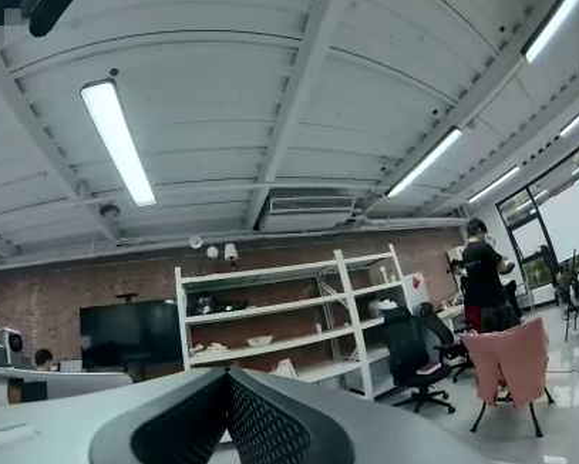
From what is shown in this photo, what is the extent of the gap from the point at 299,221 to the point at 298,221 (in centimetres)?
2.5

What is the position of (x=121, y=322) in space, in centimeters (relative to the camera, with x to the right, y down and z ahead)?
(-179.4, 96.3, 173.0)

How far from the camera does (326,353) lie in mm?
2738

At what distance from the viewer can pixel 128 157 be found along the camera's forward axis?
3.905 ft

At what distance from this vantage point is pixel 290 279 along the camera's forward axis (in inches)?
120.15

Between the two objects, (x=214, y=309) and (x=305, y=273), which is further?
(x=305, y=273)

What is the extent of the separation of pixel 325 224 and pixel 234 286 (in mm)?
1670

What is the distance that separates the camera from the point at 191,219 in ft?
9.34

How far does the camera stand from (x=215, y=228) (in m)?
3.27

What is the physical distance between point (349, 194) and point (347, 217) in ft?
1.14

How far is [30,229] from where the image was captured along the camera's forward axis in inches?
62.03

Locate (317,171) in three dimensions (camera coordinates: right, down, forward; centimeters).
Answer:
(35.6, -73.4, 269.8)

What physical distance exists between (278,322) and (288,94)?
8.251 ft

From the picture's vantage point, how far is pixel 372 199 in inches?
136.99

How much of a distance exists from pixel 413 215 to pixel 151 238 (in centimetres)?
509.2

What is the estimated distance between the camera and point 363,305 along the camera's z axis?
3.23 meters

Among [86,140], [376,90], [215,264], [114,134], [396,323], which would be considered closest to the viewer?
[114,134]

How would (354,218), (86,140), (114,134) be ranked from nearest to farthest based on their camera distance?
(114,134)
(86,140)
(354,218)

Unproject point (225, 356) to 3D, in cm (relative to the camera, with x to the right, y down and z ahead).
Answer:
(-58.3, 122.2, 182.1)

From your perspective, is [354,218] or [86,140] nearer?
[86,140]

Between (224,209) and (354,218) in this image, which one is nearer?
(224,209)

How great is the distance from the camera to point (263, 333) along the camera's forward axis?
8.470 ft

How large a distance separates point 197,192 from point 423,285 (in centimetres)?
344.4
